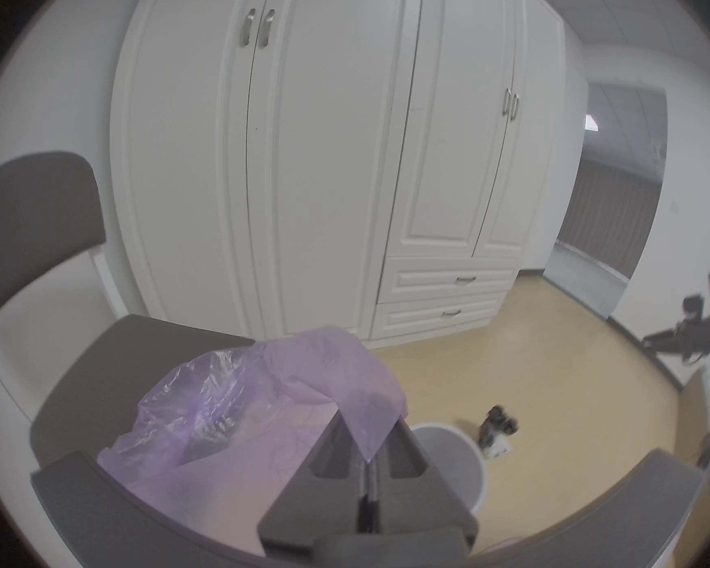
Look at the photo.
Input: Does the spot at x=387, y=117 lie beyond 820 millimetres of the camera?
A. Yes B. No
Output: B
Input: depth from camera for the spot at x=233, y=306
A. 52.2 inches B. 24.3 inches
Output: B
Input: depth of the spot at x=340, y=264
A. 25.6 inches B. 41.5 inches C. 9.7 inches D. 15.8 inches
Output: A
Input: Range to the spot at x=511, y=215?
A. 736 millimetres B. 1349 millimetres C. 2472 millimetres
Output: A
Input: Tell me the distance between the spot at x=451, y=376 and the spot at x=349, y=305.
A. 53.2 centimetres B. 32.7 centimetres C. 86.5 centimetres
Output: A
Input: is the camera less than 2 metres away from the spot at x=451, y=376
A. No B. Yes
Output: B
